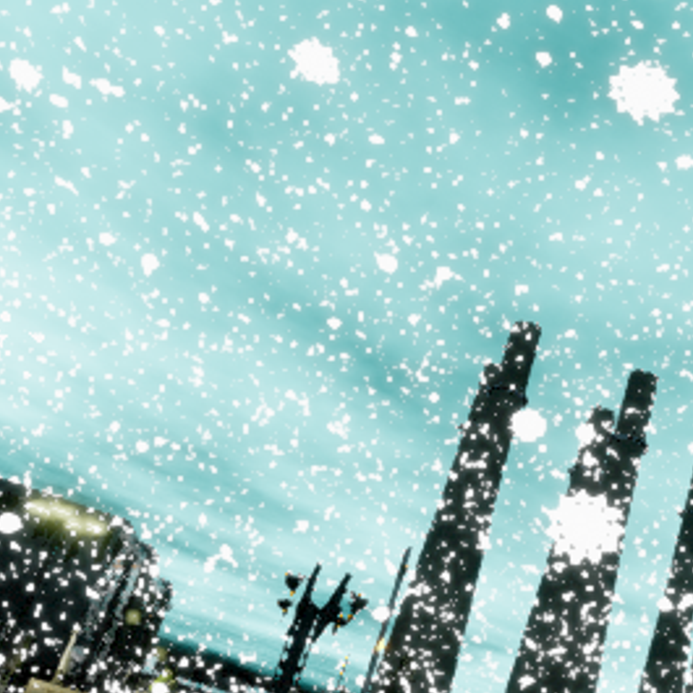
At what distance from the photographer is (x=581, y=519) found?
1.89m

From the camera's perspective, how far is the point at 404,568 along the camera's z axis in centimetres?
1160

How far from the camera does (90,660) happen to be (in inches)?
2575

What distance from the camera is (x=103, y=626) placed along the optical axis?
66621 mm

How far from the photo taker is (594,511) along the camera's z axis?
1.90 m

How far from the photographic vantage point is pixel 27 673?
56.0 meters
